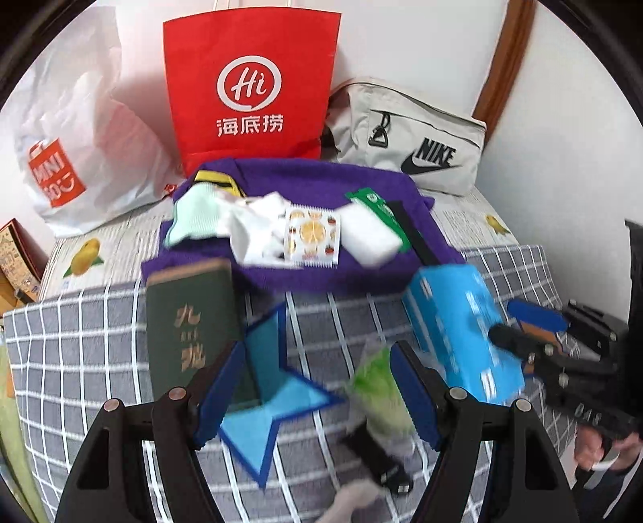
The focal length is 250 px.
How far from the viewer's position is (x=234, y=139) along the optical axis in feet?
1.00

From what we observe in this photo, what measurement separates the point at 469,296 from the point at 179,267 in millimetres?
273

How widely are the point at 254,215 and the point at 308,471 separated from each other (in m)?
0.26

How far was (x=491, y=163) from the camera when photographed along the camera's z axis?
0.52 meters

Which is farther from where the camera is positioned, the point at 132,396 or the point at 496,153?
the point at 496,153

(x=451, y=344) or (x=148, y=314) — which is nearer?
(x=148, y=314)

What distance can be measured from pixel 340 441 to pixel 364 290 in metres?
0.15

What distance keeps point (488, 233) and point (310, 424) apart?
437 mm

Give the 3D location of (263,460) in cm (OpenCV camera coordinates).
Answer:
(-4.6, 15.1, 16.4)

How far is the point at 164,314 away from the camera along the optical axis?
0.528ft

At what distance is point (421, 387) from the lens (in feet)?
0.25

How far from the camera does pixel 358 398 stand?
0.19m

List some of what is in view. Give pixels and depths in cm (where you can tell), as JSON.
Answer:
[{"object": "mint-green cloth", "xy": [193, 217], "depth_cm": 22.4}, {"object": "red paper bag", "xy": [253, 88], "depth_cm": 24.6}, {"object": "small fruit-print sachet", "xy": [311, 235], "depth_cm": 26.5}, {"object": "crumpled white cloth", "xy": [257, 225], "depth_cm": 25.7}, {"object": "grey checked bedspread", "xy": [100, 342]}, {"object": "blurred green-and-white plastic packet", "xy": [381, 386], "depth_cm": 18.8}]

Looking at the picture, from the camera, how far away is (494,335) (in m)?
0.13

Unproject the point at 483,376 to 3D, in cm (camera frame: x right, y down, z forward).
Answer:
(14.7, 8.6, 17.0)

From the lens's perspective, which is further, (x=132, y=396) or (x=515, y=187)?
(x=515, y=187)

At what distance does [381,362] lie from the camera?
0.20 metres

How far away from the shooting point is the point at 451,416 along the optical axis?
6.2cm
